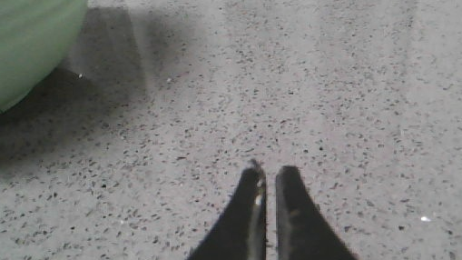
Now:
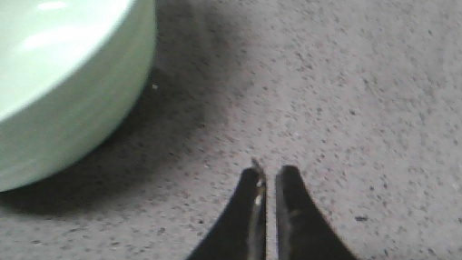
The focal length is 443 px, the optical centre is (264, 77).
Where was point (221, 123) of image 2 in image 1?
[147, 102]
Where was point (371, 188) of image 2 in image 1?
[306, 152]
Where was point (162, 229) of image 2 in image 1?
[55, 194]
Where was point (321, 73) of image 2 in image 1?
[261, 64]
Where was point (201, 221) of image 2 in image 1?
[104, 185]
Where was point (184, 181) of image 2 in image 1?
[93, 150]
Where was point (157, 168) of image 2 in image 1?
[64, 140]
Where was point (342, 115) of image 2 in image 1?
[280, 95]
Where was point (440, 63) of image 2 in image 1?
[381, 57]
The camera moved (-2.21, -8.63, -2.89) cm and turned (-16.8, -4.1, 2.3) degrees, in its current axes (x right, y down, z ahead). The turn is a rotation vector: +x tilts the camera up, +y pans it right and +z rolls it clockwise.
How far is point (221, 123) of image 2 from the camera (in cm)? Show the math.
Same point in image 1: (147, 102)
Lens distortion: small
Corrected for the turn = (147, 102) rotated by (16.8, 4.1, -2.3) degrees = (176, -25)
Disparity in y = -25 − 123 = -148 px
Pixels from centre = -25 − 77 = -102 px
Depth = (focal length × move down − pixels from centre × move ahead) / disparity = (443 × (-8.63) − (-102) × (-2.89)) / (-148) = (-3823.09 − 294.78) / (-148) = -4117.87 / (-148) = 27.8 cm
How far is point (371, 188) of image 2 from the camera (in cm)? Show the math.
Same point in image 1: (306, 152)
Lens distortion: small
Corrected for the turn = (306, 152) rotated by (16.8, 4.1, -2.3) degrees = (339, 19)
Disparity in y = 19 − 188 = -169 px
Pixels from centre = 19 − 77 = -58 px
Depth = (focal length × move down − pixels from centre × move ahead) / disparity = (443 × (-8.63) − (-58) × (-2.89)) / (-169) = (-3823.09 − 167.62) / (-169) = -3990.71 / (-169) = 23.6 cm
